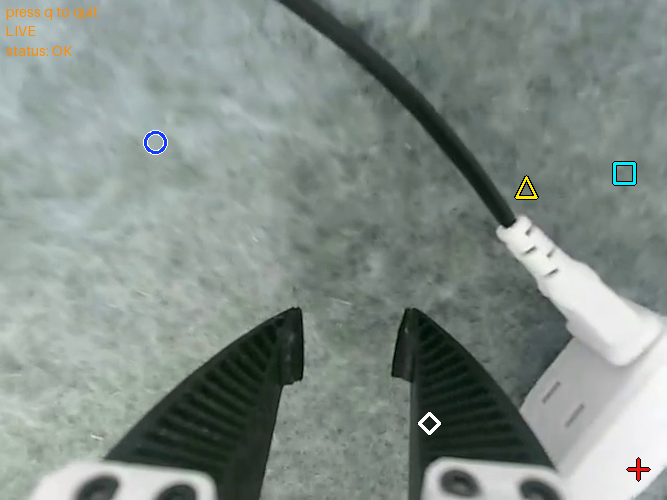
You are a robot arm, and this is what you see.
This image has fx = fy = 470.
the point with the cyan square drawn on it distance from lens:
118 millimetres
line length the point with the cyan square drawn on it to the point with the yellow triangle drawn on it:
24 millimetres
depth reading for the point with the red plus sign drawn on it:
105 millimetres
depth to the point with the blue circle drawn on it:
116 millimetres
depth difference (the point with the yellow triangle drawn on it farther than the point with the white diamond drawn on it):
30 millimetres
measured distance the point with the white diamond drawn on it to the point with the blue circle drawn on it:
90 millimetres
